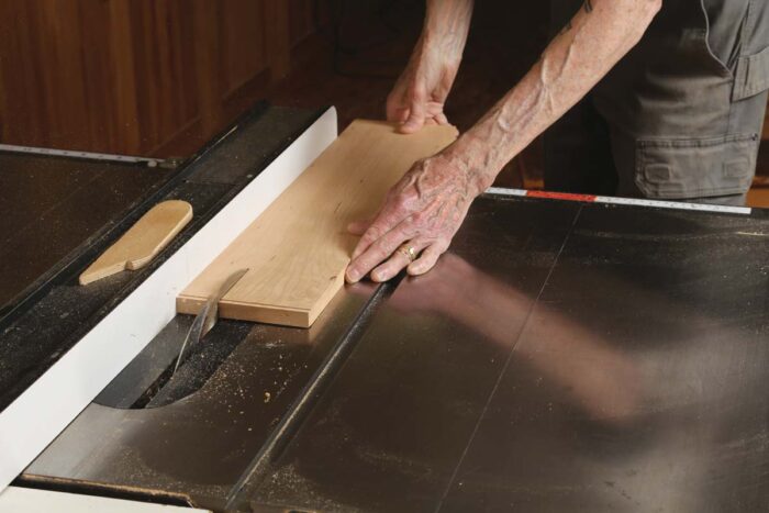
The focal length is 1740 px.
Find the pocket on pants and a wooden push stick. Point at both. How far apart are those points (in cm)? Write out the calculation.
Pocket on pants: pixel (695, 166), depth ≈ 248.5 cm
Wooden push stick: pixel (141, 241), depth ≈ 198.0 cm
Difference in the image plane ≈ 72.9 cm
Depth difference = 248.5 - 198.0 = 50.5 cm
Straight-line distance = √(difference in the image plane² + depth difference²) = √(72.9² + 50.5²) = 88.7 cm
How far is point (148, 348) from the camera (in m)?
1.929
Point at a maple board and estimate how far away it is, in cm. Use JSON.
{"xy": [311, 227], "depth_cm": 216.0}
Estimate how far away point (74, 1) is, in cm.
190.0
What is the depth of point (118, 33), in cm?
197.9
